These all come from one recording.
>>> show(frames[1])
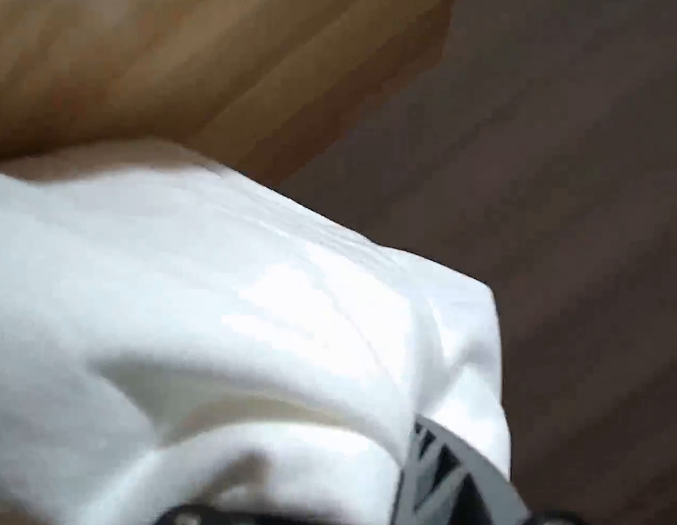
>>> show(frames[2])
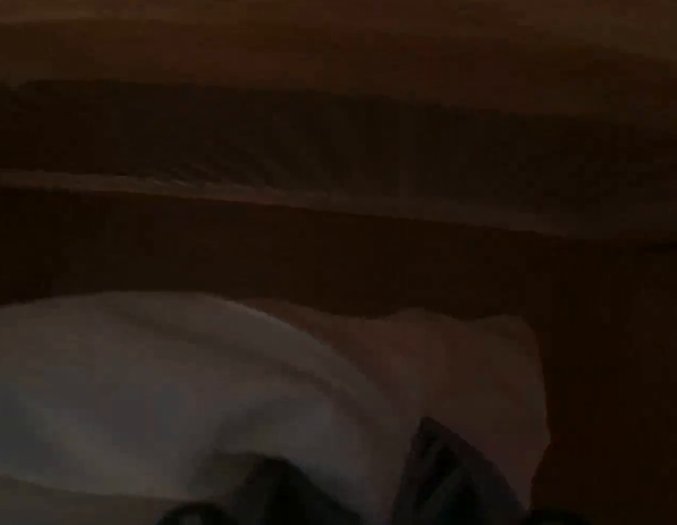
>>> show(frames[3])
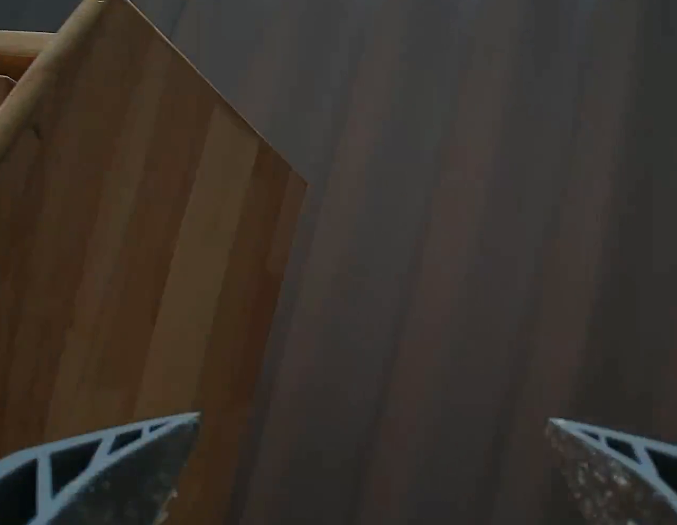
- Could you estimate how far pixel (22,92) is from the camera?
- Close to 19.0 cm.
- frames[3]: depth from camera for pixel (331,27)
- Looks like 115.5 cm.
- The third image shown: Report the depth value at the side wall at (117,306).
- Roughly 26.1 cm from the viewpoint.
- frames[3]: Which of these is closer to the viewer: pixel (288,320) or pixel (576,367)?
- Pretty sure it's pixel (576,367).
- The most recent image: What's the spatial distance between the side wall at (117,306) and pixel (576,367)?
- They're about 80.5 cm apart.
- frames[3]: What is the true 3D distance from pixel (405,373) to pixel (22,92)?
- roughly 83.4 cm
